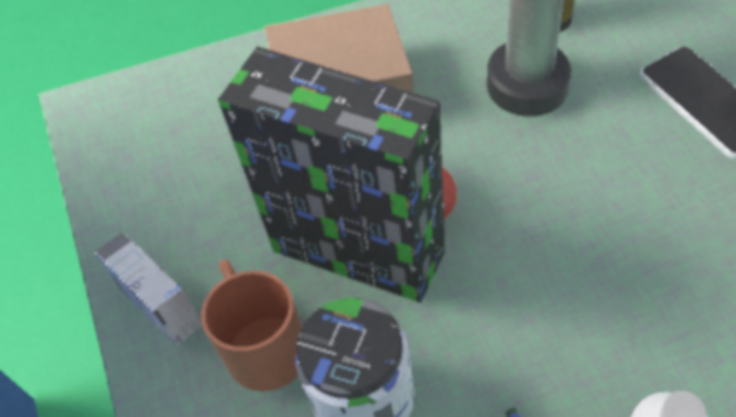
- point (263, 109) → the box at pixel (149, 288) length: 20 cm.
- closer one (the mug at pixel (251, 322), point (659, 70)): The mug at pixel (251, 322).
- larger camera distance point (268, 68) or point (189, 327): Point (189, 327).
